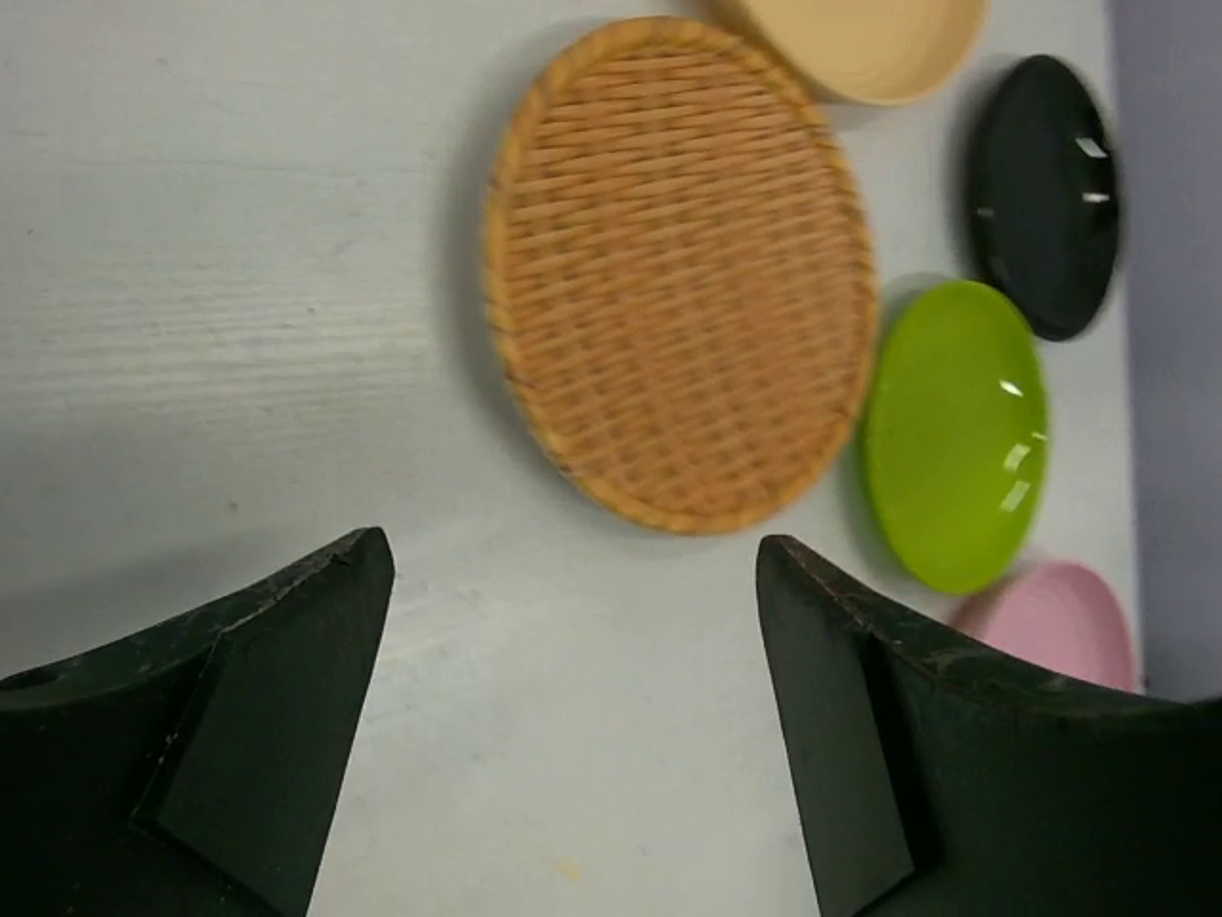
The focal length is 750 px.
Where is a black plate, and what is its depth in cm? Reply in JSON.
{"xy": [1041, 161], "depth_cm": 40.4}
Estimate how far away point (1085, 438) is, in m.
0.459
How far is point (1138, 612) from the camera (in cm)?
54.8
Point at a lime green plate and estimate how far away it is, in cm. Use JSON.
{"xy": [957, 419], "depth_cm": 37.3}
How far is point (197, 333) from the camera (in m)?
0.196
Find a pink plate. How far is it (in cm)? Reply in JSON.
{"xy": [1058, 619], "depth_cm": 42.4}
